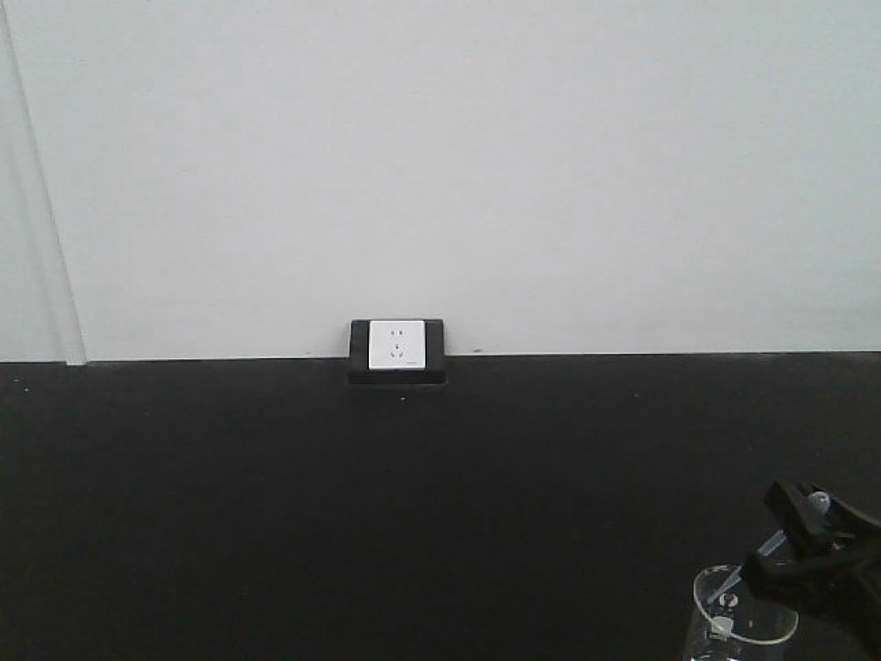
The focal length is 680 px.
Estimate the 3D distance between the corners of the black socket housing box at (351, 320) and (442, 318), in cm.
14.5
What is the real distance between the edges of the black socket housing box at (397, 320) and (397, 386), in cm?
11.1
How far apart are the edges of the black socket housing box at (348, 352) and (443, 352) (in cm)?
14.7
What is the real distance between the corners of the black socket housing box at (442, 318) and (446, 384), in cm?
11.4
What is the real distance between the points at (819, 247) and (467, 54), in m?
0.62
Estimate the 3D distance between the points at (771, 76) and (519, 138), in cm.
36.0
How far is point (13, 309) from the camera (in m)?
1.05
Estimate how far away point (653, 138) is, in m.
0.98
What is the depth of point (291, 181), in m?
0.98
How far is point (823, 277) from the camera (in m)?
1.08
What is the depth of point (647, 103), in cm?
96.5
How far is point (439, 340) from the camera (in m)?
1.06
